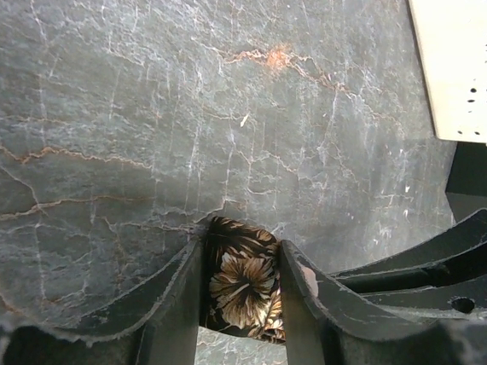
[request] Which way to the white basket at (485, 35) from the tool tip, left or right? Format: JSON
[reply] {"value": "right"}
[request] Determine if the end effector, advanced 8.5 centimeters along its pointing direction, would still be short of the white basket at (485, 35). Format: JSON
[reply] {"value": true}
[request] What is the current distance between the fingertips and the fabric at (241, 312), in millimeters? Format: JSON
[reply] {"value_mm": 27}
